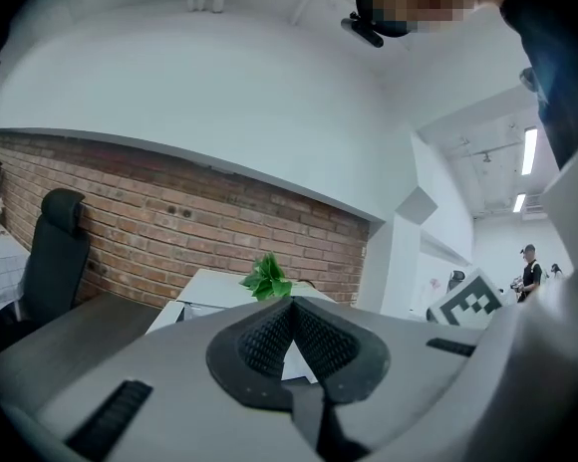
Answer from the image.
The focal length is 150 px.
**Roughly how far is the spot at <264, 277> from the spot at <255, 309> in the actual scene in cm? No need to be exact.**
32 cm

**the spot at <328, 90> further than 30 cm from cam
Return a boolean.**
true

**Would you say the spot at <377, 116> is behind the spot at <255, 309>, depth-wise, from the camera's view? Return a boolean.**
true

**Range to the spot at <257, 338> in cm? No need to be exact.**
7 cm

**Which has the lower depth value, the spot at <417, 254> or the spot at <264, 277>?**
the spot at <264, 277>

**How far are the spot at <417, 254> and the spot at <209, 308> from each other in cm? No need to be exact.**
120 cm

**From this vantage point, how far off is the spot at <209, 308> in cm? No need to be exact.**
27 cm

